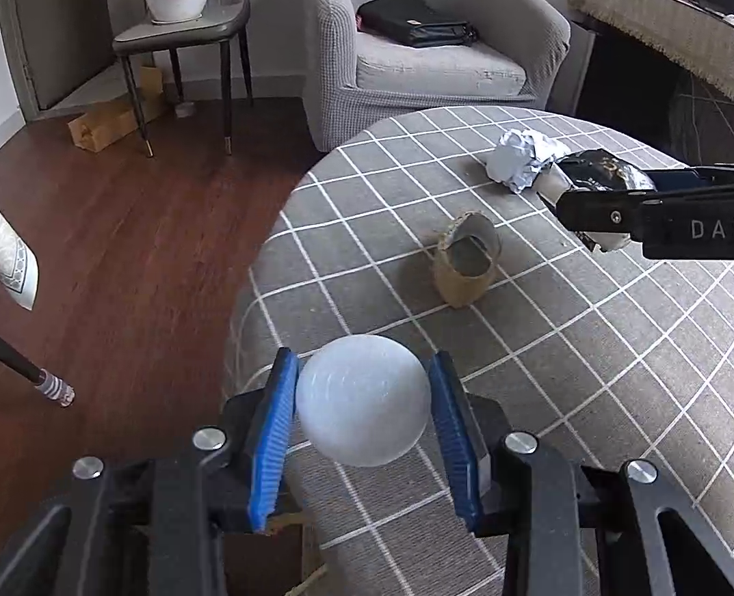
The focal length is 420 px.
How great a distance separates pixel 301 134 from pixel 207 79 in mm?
558

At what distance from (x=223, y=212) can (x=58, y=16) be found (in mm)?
1863

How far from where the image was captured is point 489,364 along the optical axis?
19.1 cm

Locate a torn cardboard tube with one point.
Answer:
(466, 260)

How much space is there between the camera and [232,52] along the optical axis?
4.543 ft

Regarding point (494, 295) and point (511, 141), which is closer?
point (494, 295)

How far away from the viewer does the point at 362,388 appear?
0.11 metres

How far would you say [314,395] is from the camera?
0.364 feet

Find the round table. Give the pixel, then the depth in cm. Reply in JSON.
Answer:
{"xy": [606, 383], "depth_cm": 18.4}

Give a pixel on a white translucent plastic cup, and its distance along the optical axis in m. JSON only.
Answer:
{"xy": [364, 400], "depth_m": 0.113}

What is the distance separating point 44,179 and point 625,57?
2.21m

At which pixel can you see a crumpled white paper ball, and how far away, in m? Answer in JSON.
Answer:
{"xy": [524, 158], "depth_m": 0.266}

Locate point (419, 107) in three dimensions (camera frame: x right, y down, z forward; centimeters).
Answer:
(13.7, -48.6, 99.6)

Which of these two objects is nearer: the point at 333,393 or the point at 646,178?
the point at 333,393

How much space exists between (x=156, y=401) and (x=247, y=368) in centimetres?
63.2

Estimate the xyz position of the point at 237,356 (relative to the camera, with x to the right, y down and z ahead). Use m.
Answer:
(-0.070, 0.033, 0.221)

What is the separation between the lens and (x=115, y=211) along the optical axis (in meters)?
1.05

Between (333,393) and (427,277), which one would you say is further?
(427,277)

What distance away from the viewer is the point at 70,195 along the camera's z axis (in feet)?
3.61

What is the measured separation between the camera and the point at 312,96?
1.04 meters

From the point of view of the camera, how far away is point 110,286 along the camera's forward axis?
870 millimetres
